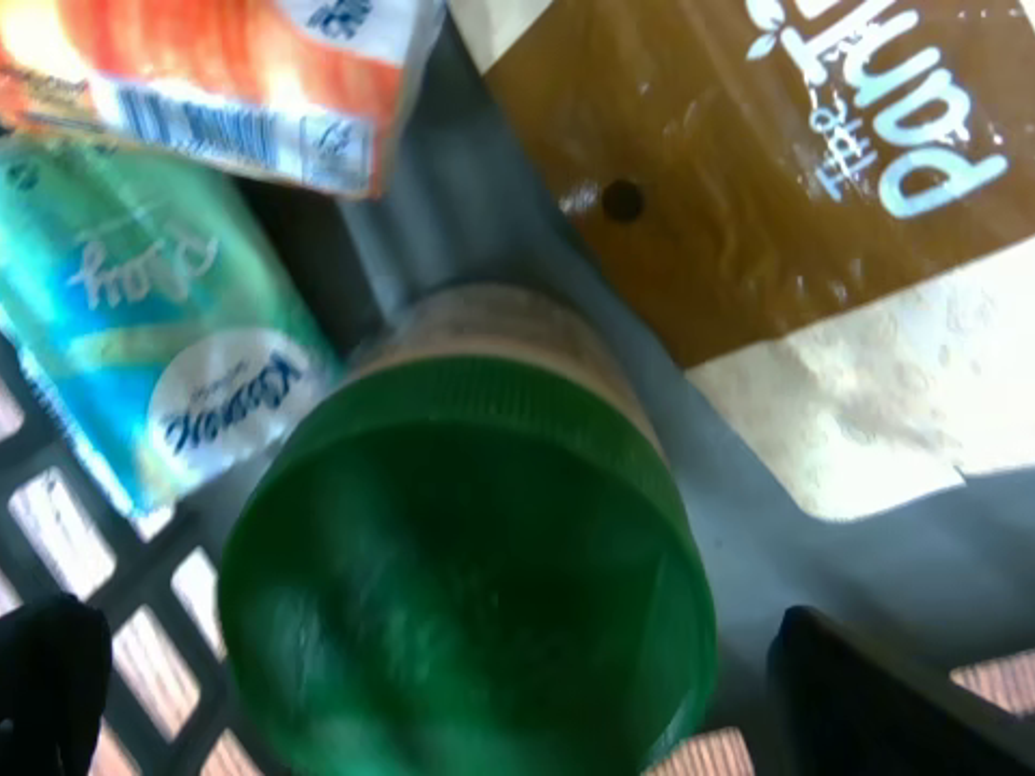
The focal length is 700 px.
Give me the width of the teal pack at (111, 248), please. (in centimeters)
5.1 centimeters
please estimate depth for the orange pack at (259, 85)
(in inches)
4.3 inches
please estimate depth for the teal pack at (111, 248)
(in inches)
5.1 inches
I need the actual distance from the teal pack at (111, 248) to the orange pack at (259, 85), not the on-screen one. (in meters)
0.044 meters
